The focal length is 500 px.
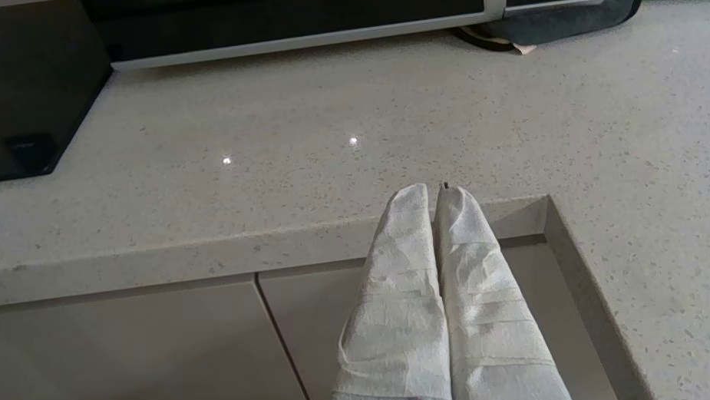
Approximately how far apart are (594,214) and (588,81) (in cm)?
16.8

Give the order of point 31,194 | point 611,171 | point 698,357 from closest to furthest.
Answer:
point 698,357, point 611,171, point 31,194

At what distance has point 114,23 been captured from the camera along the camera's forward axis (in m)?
0.466

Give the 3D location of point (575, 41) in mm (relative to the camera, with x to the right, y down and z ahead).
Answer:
(216, -154, 481)

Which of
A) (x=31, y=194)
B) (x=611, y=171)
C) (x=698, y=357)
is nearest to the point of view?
(x=698, y=357)

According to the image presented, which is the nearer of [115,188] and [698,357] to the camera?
[698,357]

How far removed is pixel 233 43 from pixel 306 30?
0.070 metres

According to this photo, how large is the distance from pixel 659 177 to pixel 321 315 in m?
0.260

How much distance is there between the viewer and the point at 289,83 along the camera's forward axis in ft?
1.624

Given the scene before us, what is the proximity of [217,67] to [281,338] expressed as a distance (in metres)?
0.300

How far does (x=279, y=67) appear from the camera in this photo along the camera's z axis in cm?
51.9

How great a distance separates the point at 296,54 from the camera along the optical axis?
21.05 inches

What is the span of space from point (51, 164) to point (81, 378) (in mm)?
187

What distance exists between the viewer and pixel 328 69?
19.82 inches

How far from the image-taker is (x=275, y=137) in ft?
1.422

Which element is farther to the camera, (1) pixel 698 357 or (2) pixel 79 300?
(2) pixel 79 300

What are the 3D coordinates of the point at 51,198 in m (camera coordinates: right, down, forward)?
(-0.250, -0.001, 0.422)

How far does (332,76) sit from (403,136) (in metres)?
0.127

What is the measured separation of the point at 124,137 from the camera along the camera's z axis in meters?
0.472

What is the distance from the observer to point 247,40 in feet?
1.579

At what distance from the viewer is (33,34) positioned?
0.624 meters

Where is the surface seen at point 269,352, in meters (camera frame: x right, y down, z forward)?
(-0.070, 0.127, 0.406)
